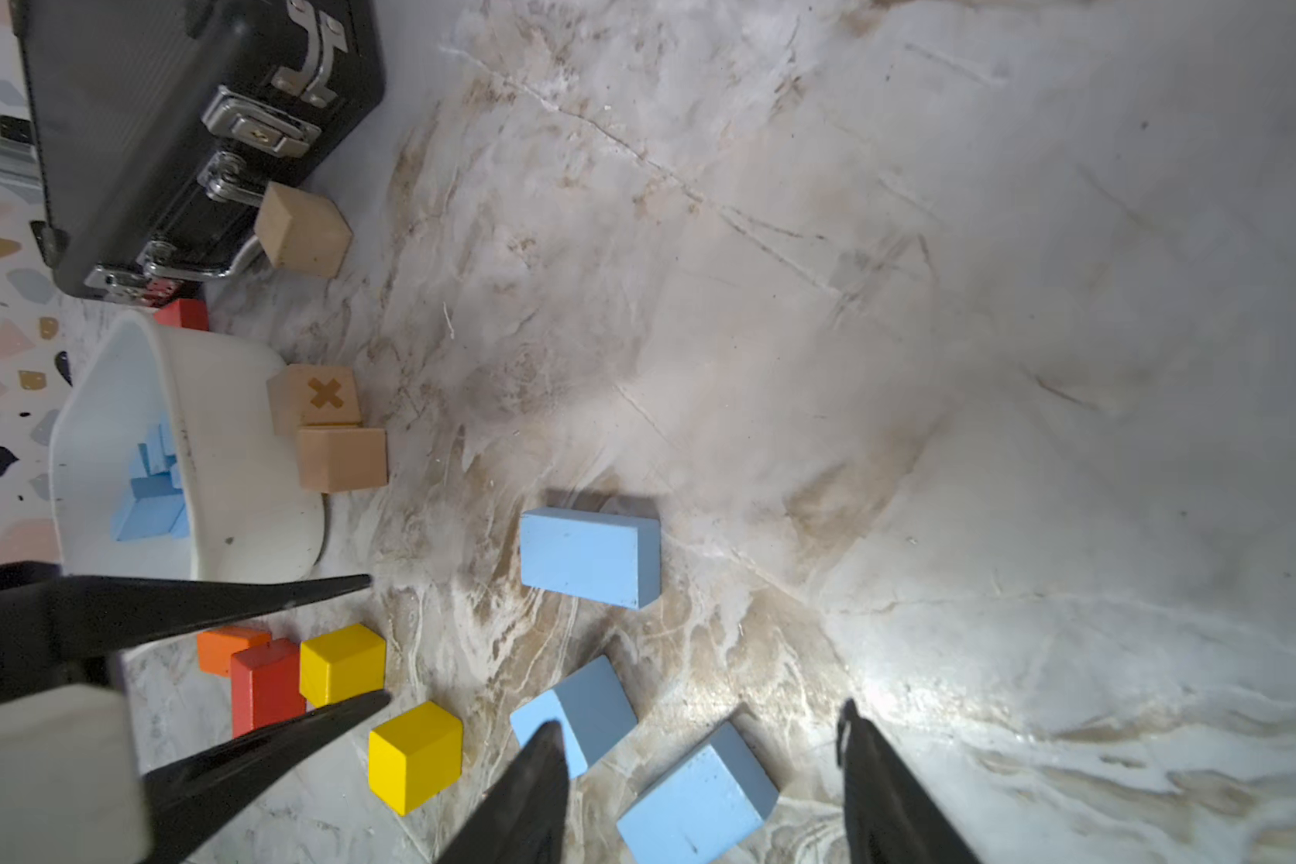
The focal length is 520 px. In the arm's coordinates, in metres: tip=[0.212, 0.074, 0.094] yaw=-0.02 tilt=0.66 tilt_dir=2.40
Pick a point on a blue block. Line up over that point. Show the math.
Blue block: at (590, 555)
Spot straight below the gripper: (840, 610)
Gap right in the picture: about -0.090 m
Gap up in the picture: about 0.008 m
Picture right, in the arm's axes = (cos(yaw), sin(yaw)) = (cos(-0.02), sin(-0.02)) = (1.000, -0.020)
Picture up, in the arm's axes = (-sin(yaw), cos(yaw)) = (0.020, 1.000)
Move = gap right * picture right + gap up * picture up = -0.090 * (1.000, -0.020) + 0.008 * (0.020, 1.000) = (-0.090, 0.010) m
New position = tip + move = (0.212, 0.074) + (-0.090, 0.010) = (0.122, 0.084) m
Distance to move = sqrt((-0.090)^2 + 0.010^2) = 0.091 m
Lined up to begin with (within 0.02 m)? 0.091 >= 0.02, so no
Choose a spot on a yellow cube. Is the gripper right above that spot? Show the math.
Yellow cube: at (415, 749)
Spot straight below the gripper: (840, 610)
Gap right in the picture: about -0.190 m
Gap up in the picture: about -0.089 m
Picture right, in the arm's axes = (cos(yaw), sin(yaw)) = (cos(-0.02), sin(-0.02)) = (1.000, -0.020)
Picture up, in the arm's axes = (-sin(yaw), cos(yaw)) = (0.020, 1.000)
Move = gap right * picture right + gap up * picture up = -0.190 * (1.000, -0.020) + (-0.089) * (0.020, 1.000) = (-0.192, -0.085) m
New position = tip + move = (0.212, 0.074) + (-0.192, -0.085) = (0.020, -0.011) m
Distance to move = sqrt((-0.192)^2 + (-0.085)^2) = 0.210 m
Lined up (within 0.02 m)? 0.210 >= 0.02, so no
